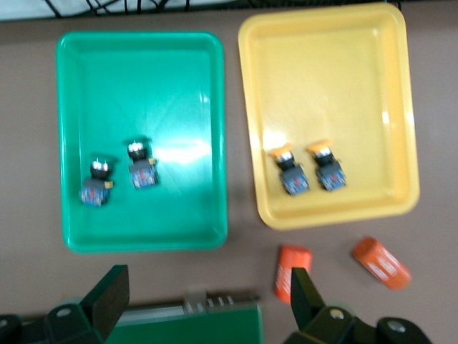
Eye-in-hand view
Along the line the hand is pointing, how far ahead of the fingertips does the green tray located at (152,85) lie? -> 303 millimetres.
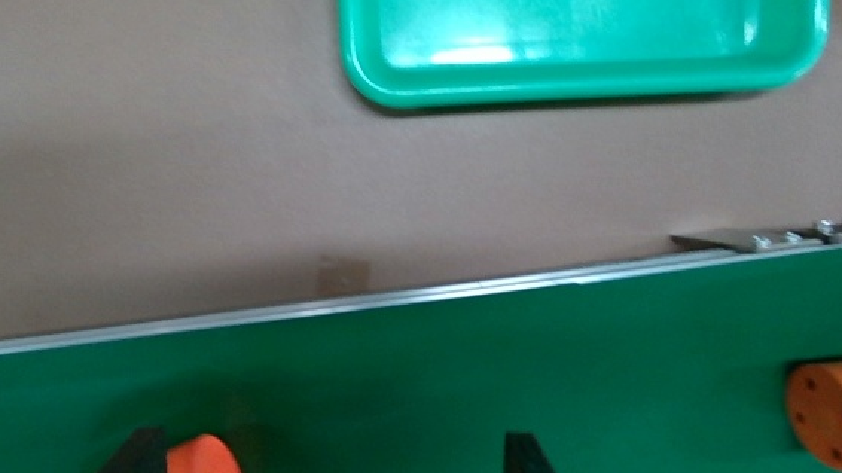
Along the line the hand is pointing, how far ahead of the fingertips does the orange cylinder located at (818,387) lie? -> 86 millimetres.
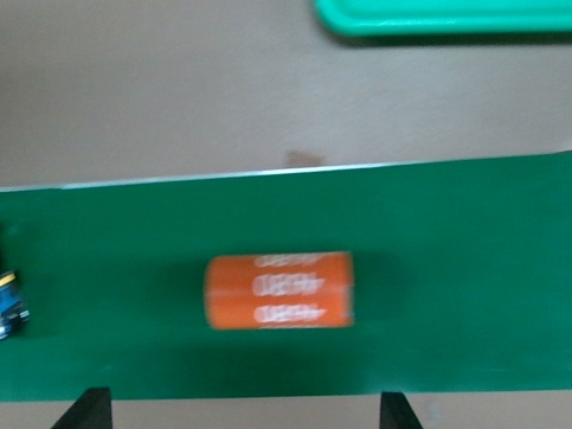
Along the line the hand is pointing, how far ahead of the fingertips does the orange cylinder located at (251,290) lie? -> 95 millimetres.
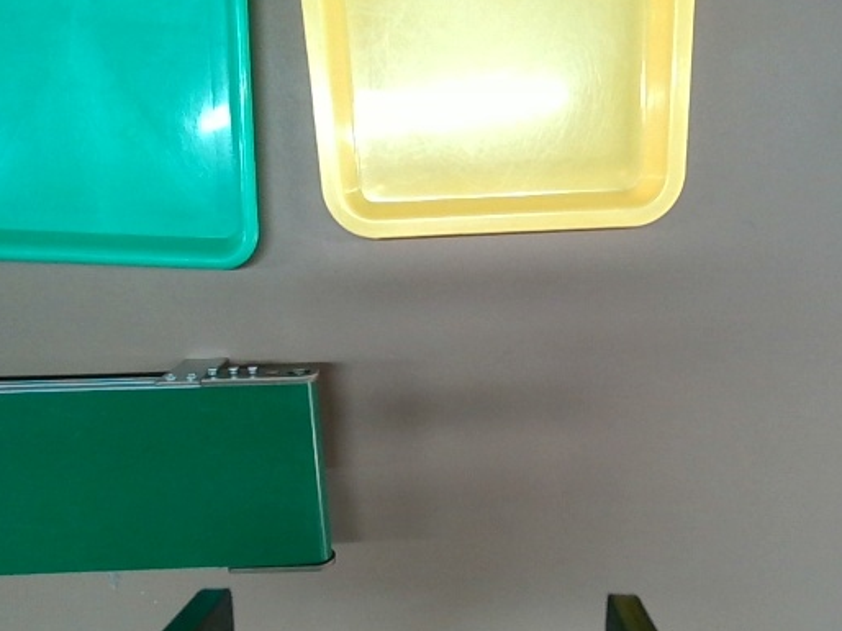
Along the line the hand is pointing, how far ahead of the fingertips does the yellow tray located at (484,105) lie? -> 331 millimetres.
